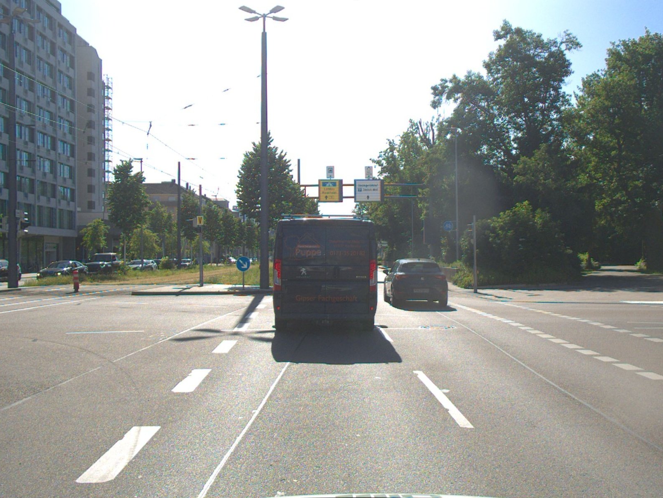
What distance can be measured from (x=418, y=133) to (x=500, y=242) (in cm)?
4377

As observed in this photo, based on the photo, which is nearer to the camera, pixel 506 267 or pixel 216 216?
pixel 506 267

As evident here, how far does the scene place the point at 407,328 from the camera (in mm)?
13767

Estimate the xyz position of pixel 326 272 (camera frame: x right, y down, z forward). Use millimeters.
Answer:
(-96, 420, 12435)

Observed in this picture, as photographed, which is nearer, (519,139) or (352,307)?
(352,307)

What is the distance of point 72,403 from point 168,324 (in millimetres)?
7552

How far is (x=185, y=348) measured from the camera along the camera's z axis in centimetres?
1083

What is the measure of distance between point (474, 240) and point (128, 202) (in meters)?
24.1

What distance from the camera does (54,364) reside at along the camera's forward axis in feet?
30.0

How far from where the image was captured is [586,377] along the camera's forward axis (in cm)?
827

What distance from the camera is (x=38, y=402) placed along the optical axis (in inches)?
272

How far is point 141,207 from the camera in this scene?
1864 inches

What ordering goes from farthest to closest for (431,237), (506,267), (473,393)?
(431,237)
(506,267)
(473,393)

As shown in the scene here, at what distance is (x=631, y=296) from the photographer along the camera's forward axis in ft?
77.8

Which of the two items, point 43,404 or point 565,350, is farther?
point 565,350

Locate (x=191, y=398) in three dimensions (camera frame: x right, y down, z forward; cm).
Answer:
(-149, 152, 719)

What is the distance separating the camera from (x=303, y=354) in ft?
33.3

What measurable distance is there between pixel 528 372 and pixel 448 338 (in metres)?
3.47

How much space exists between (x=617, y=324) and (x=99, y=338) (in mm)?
10512

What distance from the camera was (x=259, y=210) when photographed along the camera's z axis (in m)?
36.6

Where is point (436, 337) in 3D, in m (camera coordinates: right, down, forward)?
(1.92, 1.55, 12.21)

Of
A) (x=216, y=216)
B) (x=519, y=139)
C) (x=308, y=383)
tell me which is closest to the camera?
(x=308, y=383)

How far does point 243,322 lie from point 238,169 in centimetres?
2277
